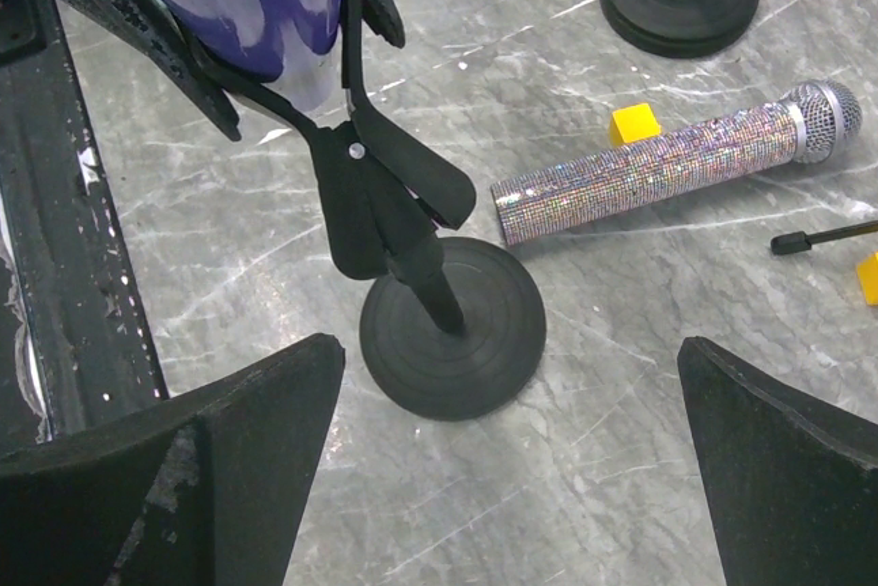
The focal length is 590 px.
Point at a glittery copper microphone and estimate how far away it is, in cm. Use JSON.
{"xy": [799, 128], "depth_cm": 35.1}
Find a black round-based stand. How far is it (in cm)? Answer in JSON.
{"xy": [451, 374], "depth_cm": 34.1}
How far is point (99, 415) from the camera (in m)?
0.343
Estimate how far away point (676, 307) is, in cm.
35.7
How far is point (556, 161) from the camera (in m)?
0.394
